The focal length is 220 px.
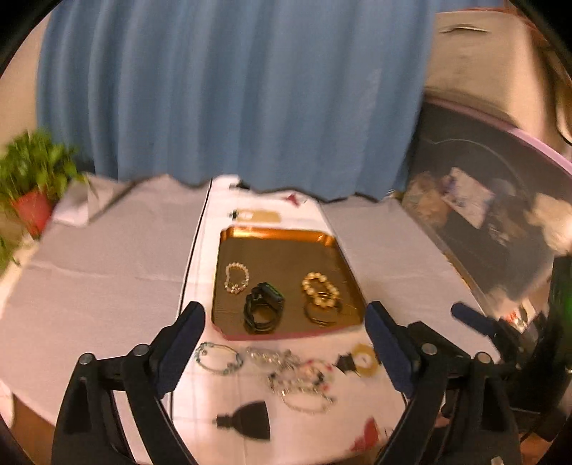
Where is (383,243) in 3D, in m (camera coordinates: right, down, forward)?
(0.259, 0.002, 0.536)

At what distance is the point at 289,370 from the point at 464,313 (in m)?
0.228

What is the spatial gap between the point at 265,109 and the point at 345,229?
366mm

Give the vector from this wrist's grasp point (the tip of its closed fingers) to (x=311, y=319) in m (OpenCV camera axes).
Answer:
(0.044, 0.088, 0.203)

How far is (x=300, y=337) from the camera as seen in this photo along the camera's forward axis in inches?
11.94

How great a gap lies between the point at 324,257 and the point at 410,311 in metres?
0.215

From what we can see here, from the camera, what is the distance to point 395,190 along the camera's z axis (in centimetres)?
74.5

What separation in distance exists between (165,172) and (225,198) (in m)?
0.224

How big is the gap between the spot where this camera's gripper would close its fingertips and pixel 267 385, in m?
0.188

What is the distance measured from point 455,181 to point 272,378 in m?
0.650

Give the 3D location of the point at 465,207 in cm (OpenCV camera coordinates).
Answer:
(49.1, -9.6, 44.1)

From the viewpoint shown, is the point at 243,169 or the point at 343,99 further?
the point at 243,169

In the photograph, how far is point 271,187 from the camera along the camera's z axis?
61.3cm

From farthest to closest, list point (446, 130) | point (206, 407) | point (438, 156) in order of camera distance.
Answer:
1. point (438, 156)
2. point (446, 130)
3. point (206, 407)

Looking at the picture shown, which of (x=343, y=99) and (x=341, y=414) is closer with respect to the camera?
(x=341, y=414)

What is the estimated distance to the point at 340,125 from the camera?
494mm

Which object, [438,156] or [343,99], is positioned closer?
[343,99]

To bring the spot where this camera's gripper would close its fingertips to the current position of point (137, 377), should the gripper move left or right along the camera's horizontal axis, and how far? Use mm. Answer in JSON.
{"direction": "left", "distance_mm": 49}

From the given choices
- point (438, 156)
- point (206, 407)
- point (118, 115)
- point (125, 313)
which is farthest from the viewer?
point (438, 156)

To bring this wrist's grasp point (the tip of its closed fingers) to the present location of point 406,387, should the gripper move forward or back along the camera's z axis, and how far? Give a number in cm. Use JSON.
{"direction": "back", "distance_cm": 7.2}

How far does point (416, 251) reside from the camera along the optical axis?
1.714 feet

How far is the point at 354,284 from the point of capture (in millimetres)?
387

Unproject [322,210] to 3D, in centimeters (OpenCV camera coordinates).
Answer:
(10.9, -9.1, 61.7)

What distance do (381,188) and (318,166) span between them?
0.249 meters

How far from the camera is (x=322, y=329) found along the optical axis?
30.8 centimetres

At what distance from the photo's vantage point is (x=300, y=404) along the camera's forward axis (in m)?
0.226

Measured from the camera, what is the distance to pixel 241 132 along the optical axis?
553mm
